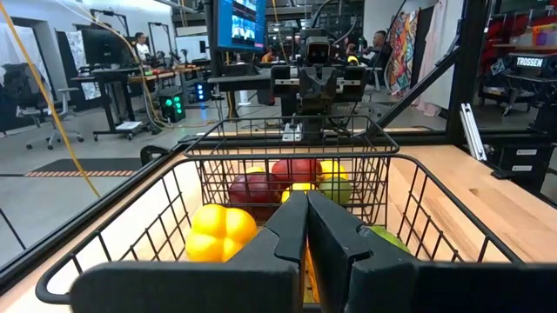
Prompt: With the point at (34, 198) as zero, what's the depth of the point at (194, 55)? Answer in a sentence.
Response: The front-to-back separation from the point at (34, 198) back to the point at (194, 55) is 105.1 inches.

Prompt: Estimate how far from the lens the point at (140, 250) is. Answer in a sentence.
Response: The camera sees the point at (140, 250) at a depth of 14.6 inches.

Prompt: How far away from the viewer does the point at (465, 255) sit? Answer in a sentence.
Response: From where the picture was taken, the point at (465, 255) is about 12.9 inches away.

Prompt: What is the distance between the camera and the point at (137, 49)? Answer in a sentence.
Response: From the look of it, the point at (137, 49) is 173.4 inches from the camera.

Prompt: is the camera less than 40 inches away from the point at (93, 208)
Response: Yep.

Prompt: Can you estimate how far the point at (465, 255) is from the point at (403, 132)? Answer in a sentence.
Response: Going straight from the point at (403, 132) to the point at (465, 255) covers 21.2 inches.

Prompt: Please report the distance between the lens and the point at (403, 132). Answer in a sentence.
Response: The depth of the point at (403, 132) is 32.0 inches.

